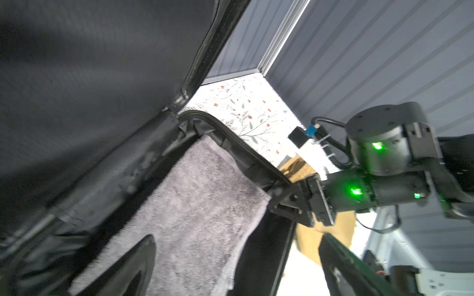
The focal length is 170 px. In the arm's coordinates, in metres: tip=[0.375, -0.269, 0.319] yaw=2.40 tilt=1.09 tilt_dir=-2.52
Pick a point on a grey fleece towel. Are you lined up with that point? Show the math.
Grey fleece towel: pixel (201, 214)
Going straight down, the gripper lands at: (182, 259)
Gap right in the image: about 0.024 m
Gap up in the image: about 0.070 m
Image right, in the arm's axes = (cos(yaw), sin(yaw)) = (cos(2.40), sin(2.40)) = (-0.737, 0.675)
Image up, in the arm's axes = (-sin(yaw), cos(yaw)) = (-0.675, -0.737)
Move = gap right * image right + gap up * image up = 0.024 * (-0.737, 0.675) + 0.070 * (-0.675, -0.737) = (-0.065, -0.035) m
Goal = tip + move = (0.375, -0.269) + (-0.065, -0.035) = (0.310, -0.304) m
Distance to move = sqrt((-0.065)^2 + (-0.035)^2) = 0.074 m
Lined up (within 0.02 m)? 0.074 >= 0.02, so no
